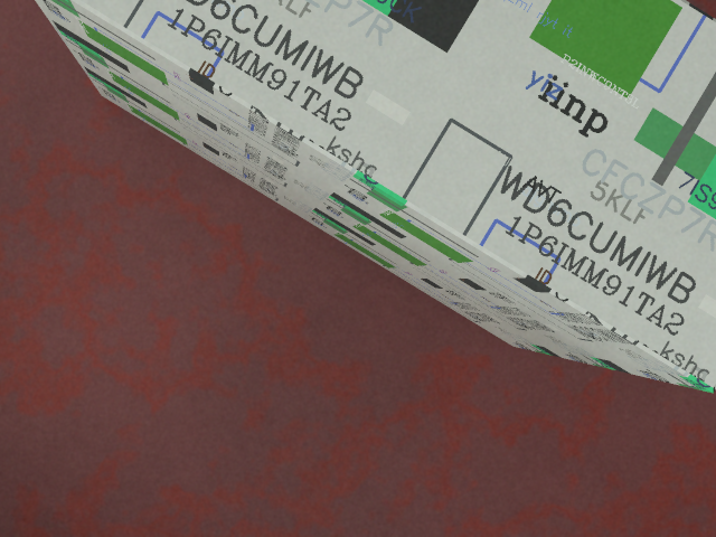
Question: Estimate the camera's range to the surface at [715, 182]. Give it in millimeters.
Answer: Roughly 299 mm

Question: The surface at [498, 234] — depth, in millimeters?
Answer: Roughly 296 mm

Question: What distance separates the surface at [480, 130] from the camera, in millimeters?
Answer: Roughly 296 mm

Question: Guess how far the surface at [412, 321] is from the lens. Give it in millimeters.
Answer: Roughly 509 mm

